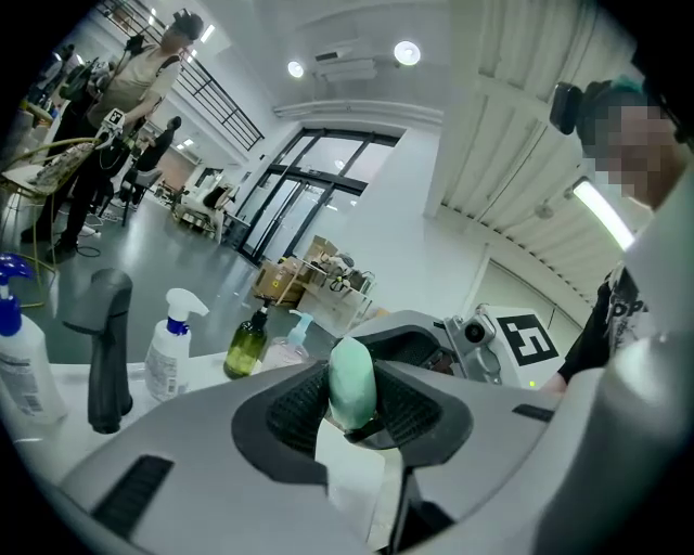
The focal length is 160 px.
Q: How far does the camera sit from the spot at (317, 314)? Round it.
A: It's about 223 centimetres away.
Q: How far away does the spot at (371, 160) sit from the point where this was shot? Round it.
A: 307 centimetres.
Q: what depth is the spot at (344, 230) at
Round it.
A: Somewhere near 263 centimetres.
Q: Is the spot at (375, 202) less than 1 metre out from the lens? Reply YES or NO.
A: NO
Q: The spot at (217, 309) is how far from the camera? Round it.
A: It's 123 centimetres away.
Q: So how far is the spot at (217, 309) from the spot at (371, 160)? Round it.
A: Looks like 378 centimetres.
